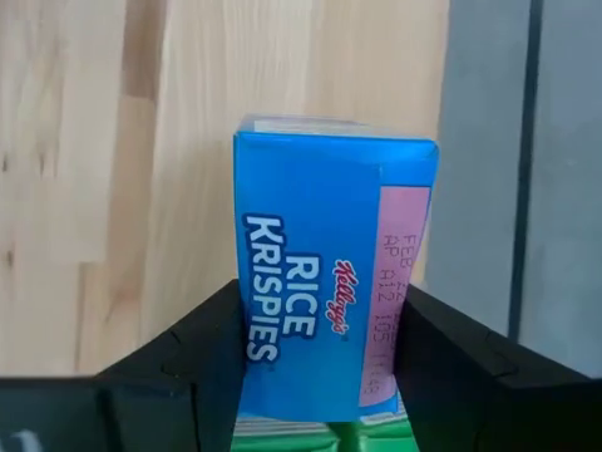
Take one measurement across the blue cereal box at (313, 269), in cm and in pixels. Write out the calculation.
True size ≈ 3.8 cm
Edges: (238, 269), (410, 269)
Size in pixels = 410 − 238 = 172 px
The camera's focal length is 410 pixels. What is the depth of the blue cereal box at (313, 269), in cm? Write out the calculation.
Distance = focal length × true size / size in pixels = 410 × 3.8 / 172 = 9.1 cm
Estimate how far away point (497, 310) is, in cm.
165.9
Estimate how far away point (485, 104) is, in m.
1.59
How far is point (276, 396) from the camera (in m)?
0.10
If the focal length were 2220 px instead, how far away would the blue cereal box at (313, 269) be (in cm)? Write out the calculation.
Distance = focal length × true size / size in pixels = 2220 × 3.8 / 172 = 49.0 cm
